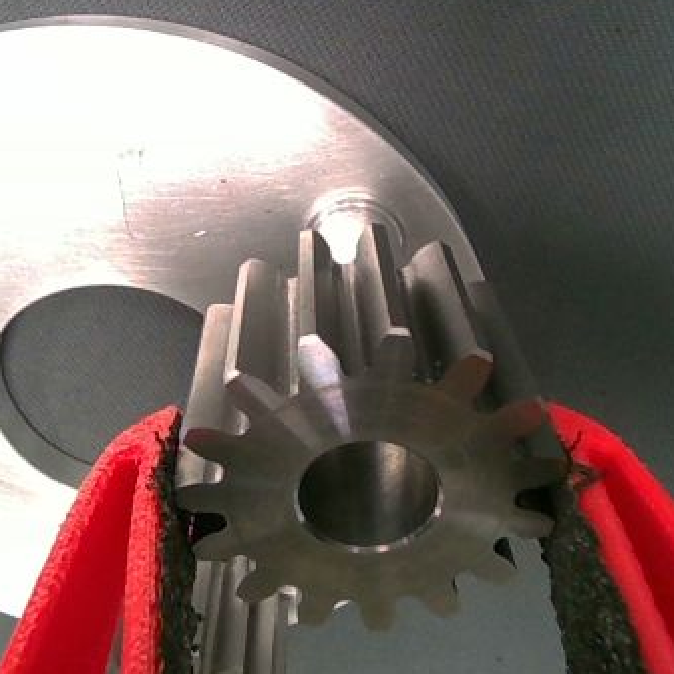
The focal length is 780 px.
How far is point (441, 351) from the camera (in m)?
0.078
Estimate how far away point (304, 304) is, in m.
0.083
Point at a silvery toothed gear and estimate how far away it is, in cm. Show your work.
Position in the image: (363, 483)
Opposite edges: (268, 264), (428, 607)
Size in pixels = sqrt((428 - 268)^2 + (607 - 264)^2) = 378 px
Real size: about 4.4 cm
Depth = focal length * real size / size in pixels = 780 * 4.4 / 378 = 9.1 cm
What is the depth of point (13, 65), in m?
0.112
